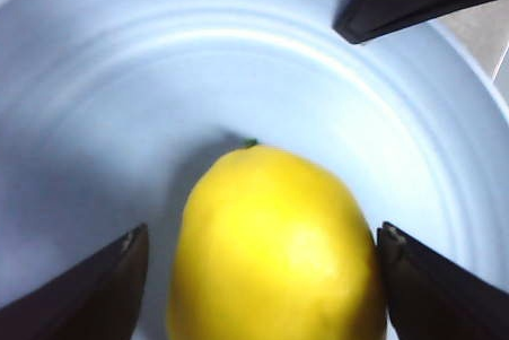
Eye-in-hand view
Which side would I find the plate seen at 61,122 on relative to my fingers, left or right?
left
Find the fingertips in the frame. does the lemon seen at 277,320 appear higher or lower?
lower
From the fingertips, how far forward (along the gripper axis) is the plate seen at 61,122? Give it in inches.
2.5 inches
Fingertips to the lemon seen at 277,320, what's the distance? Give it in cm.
2.3 centimetres
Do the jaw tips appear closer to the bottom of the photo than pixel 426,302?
no
